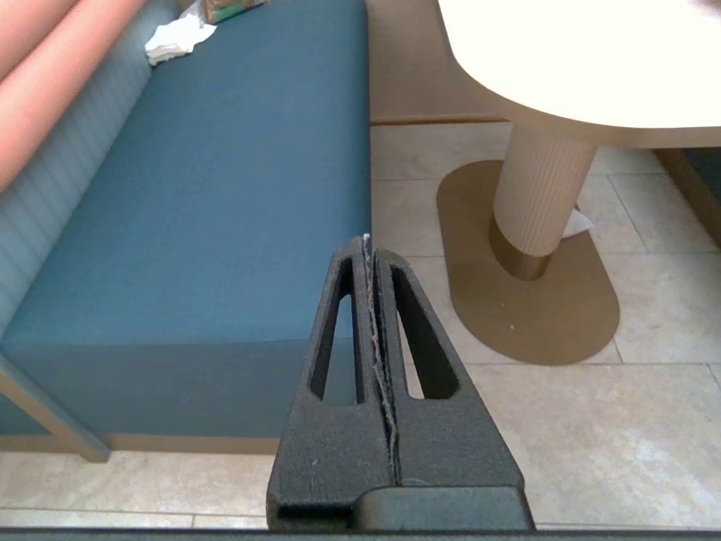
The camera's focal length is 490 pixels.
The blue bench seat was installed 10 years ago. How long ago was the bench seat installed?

The bench seat was installed 10 years ago.

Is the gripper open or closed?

The gripper is closed.

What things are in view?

Blue bench, table, tiled floor, crumpled white item, black gripper

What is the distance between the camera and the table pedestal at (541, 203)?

From the viewpoint of this photo, the table pedestal at (541, 203) is 1055mm away.

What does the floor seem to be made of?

The floor seems to be made of stone or ceramic tiles.

